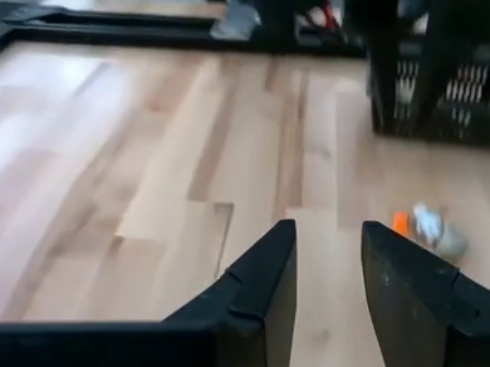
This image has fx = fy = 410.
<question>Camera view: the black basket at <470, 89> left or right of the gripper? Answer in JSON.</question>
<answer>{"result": "right"}</answer>
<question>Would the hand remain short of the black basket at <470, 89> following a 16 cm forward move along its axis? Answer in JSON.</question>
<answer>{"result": true}</answer>
